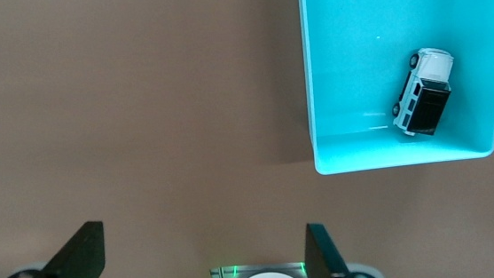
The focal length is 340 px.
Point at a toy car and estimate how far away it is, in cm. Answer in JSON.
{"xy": [419, 108], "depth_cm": 49.3}
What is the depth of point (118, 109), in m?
0.567
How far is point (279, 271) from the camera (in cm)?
67.3
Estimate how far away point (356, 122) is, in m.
0.560
